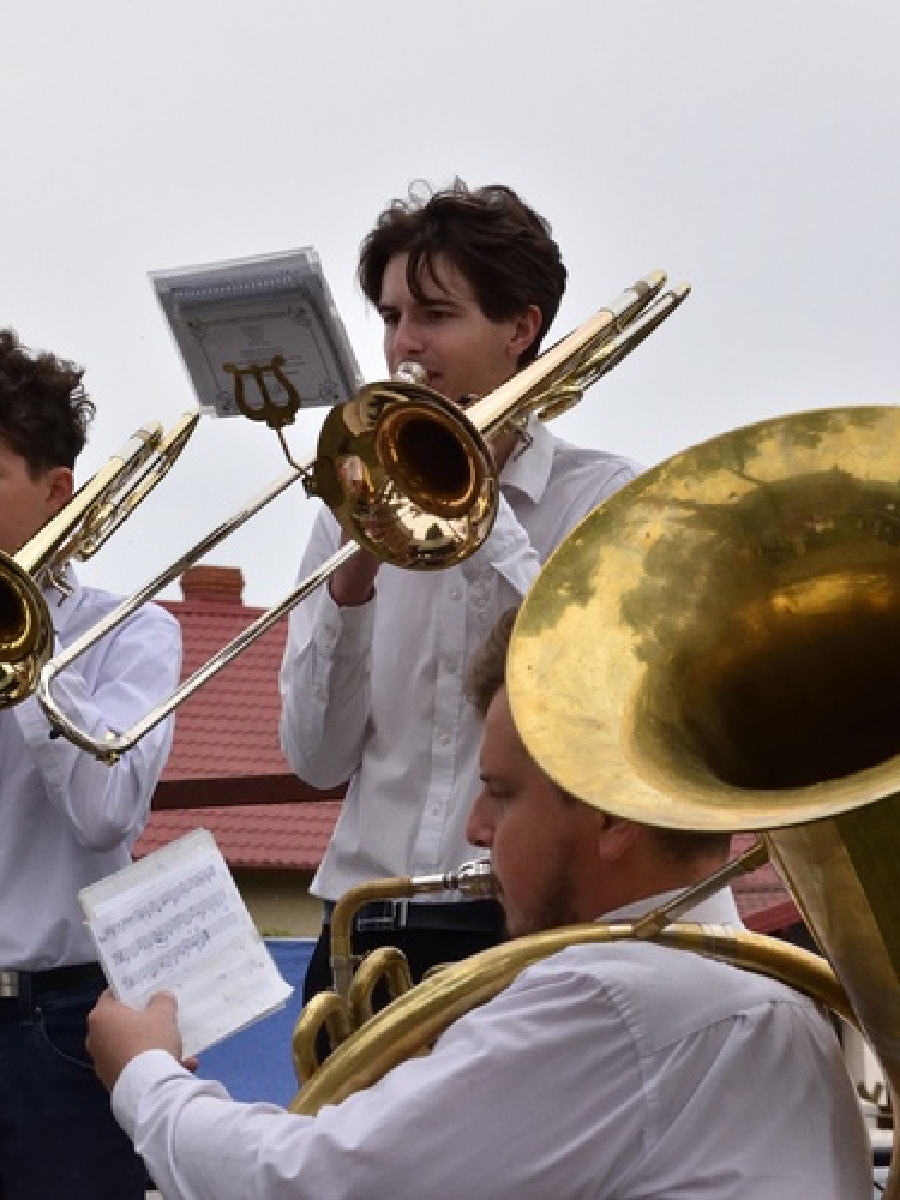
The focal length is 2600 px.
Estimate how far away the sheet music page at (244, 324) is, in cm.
392.4
